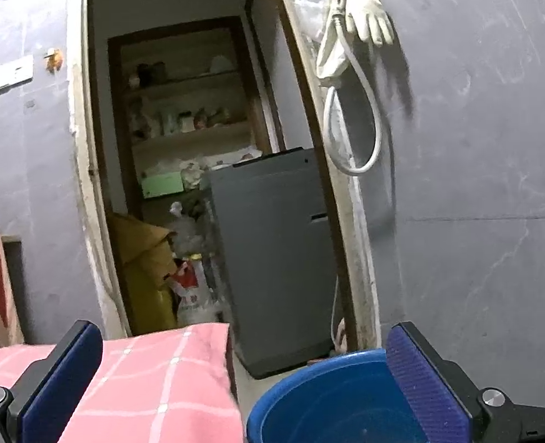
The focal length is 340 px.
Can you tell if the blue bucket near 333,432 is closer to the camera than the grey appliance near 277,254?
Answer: yes
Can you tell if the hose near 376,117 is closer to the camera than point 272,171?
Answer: yes
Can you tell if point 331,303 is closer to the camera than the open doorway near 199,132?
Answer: yes
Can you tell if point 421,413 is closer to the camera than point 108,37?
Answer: yes
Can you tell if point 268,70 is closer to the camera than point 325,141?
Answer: no
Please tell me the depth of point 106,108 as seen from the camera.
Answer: roughly 1.94 metres
